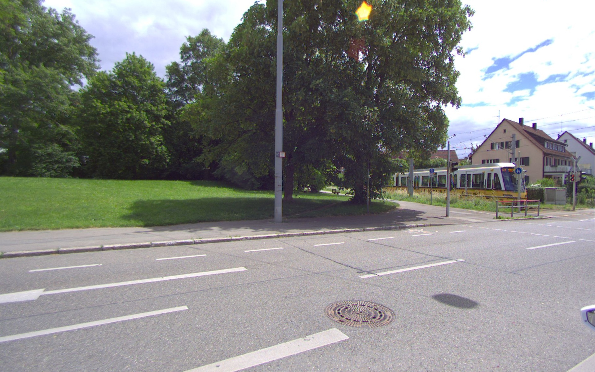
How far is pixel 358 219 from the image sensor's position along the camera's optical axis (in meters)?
13.1

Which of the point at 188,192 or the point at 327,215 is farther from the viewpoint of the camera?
the point at 188,192

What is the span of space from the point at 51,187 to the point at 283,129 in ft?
57.6

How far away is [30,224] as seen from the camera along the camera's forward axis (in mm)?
9209

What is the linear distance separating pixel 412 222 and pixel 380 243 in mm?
5159

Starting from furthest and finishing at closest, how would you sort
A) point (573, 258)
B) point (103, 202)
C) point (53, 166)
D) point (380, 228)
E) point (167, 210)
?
point (53, 166), point (103, 202), point (167, 210), point (380, 228), point (573, 258)

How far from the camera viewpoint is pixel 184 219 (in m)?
11.5

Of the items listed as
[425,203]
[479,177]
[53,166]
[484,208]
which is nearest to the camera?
[484,208]

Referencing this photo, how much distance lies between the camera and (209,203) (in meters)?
15.8

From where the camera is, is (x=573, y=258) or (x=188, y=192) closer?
(x=573, y=258)

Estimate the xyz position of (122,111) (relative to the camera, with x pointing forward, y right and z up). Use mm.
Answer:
(32641, -18980, 7922)

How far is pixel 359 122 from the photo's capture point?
1242 cm

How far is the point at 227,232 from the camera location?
9144 mm

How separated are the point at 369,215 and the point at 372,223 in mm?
2242

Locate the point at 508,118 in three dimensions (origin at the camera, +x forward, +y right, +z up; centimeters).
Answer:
(5190, 3551, 1137)

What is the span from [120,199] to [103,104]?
21.8 metres

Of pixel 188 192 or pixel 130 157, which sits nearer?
pixel 188 192

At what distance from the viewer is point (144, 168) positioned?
37094 mm

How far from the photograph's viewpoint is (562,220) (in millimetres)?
15408

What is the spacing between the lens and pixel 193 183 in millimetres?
32088

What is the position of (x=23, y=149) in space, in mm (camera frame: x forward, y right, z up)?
(38535, -34879, 4711)

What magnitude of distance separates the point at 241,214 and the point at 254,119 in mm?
4758

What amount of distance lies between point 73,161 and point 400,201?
38.2 m
